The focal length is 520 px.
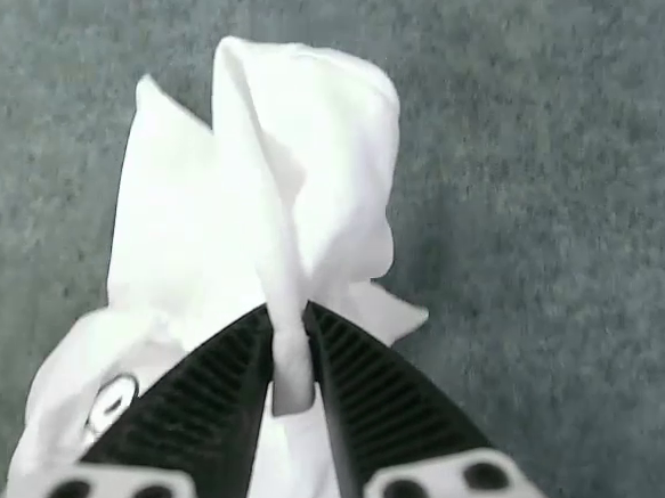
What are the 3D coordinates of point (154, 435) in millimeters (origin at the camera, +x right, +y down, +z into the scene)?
(-30, 31, 87)

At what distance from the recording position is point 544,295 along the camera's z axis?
0.244 metres

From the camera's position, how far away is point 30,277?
9.54 inches

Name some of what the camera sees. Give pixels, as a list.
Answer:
- white shirt (274,173)

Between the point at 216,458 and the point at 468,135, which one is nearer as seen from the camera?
the point at 216,458

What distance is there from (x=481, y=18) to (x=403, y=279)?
12.8 cm

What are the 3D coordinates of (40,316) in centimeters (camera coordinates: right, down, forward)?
(-13.7, 3.1, 24.3)

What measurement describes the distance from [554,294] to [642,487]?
9.9 cm

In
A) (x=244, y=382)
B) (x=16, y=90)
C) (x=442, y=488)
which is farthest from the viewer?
(x=16, y=90)

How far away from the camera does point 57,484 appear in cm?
7.4

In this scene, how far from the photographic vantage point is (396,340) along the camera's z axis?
24.1 centimetres

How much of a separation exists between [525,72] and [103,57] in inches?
7.80

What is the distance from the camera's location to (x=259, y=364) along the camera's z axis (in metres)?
0.111

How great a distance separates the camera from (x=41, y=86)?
0.241m

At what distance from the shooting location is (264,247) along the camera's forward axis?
140 millimetres

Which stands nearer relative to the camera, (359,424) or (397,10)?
(359,424)

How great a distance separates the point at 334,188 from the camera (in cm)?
14.7

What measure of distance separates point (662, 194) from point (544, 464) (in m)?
0.137
